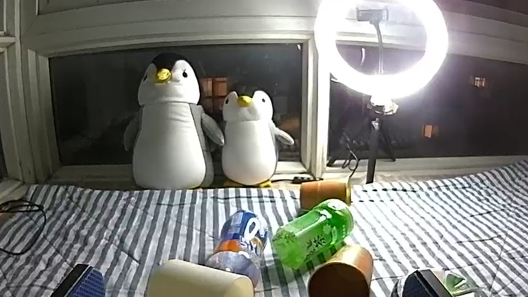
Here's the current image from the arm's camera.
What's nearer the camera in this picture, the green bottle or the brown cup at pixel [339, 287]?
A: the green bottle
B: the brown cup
B
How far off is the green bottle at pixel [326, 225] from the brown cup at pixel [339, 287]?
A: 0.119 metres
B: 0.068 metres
A
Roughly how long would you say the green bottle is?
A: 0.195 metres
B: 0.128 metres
B
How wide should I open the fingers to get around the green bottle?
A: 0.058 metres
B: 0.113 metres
A
